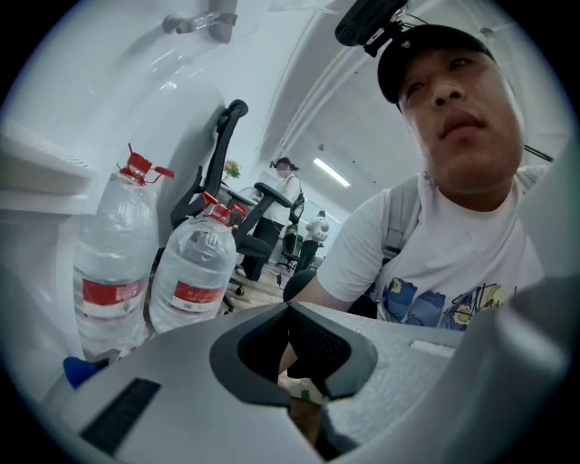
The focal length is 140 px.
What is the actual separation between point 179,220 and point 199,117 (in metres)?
0.563

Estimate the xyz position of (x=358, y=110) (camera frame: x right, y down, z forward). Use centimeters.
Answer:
(117.4, -207.8, 174.4)

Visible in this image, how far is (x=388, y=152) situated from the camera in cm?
229.2

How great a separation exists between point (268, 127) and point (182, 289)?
3.098m

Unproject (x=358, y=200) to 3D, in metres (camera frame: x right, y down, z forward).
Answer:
(2.218, -0.982, 4.111)

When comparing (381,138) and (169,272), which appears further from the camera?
(381,138)

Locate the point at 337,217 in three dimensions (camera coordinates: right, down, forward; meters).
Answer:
(1.492, -0.437, 4.140)

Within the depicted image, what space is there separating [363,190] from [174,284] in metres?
4.411

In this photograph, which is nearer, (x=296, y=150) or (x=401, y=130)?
(x=401, y=130)

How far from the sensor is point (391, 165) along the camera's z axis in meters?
2.538

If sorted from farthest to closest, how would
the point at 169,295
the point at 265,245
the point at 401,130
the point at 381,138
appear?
the point at 381,138 > the point at 401,130 > the point at 265,245 > the point at 169,295

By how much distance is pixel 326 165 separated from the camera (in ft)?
10.250

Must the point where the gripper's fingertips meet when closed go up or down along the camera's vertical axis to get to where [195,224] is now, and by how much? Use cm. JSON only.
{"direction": "up", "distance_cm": 7.4}

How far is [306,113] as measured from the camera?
1.934m

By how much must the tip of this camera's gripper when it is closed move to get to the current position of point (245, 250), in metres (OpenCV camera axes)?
(-0.246, 0.051, 0.593)

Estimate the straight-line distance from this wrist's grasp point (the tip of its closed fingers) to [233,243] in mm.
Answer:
416

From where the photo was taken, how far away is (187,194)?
0.619 meters

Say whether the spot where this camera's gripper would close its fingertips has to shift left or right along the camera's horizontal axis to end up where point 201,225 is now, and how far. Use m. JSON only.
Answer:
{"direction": "left", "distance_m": 0.284}

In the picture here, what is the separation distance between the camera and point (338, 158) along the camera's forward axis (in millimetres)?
2946

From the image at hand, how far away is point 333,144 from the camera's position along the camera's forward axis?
8.628 ft

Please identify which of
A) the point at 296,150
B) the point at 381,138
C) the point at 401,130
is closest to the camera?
the point at 401,130

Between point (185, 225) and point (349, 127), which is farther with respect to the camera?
point (349, 127)

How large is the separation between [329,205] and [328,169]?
1.157 m

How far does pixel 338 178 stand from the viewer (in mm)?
3526

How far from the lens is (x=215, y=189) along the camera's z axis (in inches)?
22.26

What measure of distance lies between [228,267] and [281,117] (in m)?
2.820

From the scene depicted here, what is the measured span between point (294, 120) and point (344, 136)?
1.074 meters
